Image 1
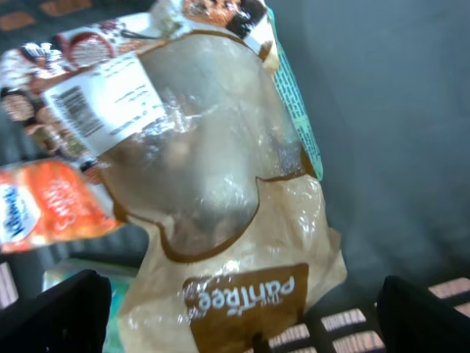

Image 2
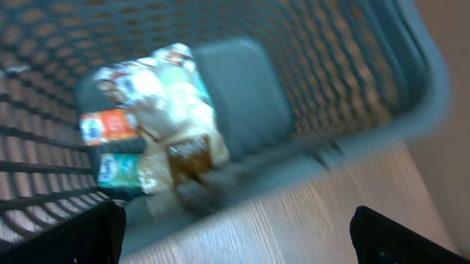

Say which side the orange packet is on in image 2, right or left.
left
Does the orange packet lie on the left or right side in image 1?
left
